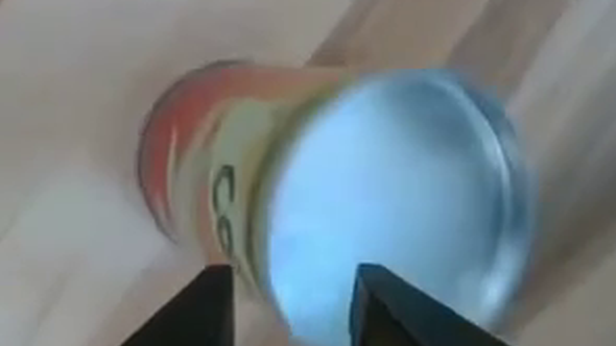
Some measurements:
If I'm looking through this camera, how far away is point x=303, y=199? Report lengths in cm. Answer: 12.8 cm.
From this vantage point, how far off is point x=360, y=199? Report lengths in cm. Answer: 13.3 cm.
How much distance separates the camera from point x=157, y=61? Report lengths in cm. Answer: 21.0 cm.
how much further is point x=441, y=57 than point x=90, y=119 from the cam
Report lengths in cm. Answer: 5.5 cm.
Checking: how far is point x=88, y=101 from my camera right now? Report lengths in cm. Answer: 20.2 cm.
Checking: how far is point x=5, y=244 from my camera right now? Report lengths in cm. Answer: 19.9 cm.
Distance from point x=441, y=57 to point x=303, y=199? Report lengths in cm. Answer: 14.8 cm.
